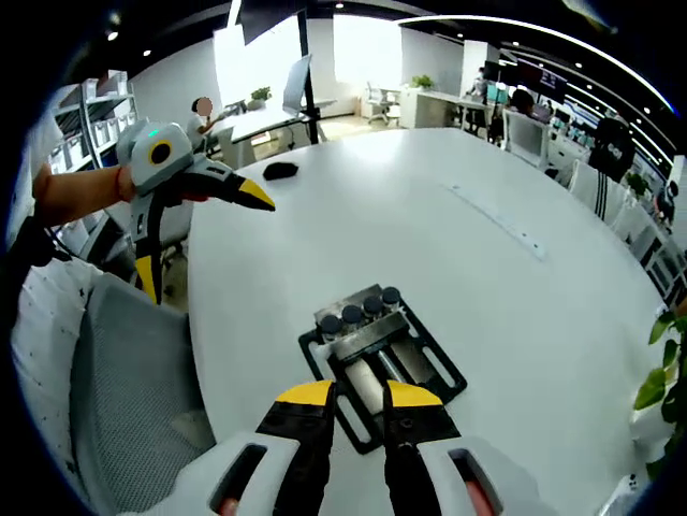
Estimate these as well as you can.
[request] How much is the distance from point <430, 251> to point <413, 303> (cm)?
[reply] 10.6
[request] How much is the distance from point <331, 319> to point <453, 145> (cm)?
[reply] 83.0
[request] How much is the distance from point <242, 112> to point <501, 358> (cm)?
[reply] 328.2
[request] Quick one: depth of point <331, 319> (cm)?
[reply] 20.4
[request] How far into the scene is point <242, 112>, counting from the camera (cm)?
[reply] 209.0
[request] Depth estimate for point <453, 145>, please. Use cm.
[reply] 70.4
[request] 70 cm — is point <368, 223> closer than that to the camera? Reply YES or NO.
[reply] YES
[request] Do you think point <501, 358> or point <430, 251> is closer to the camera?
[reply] point <501, 358>
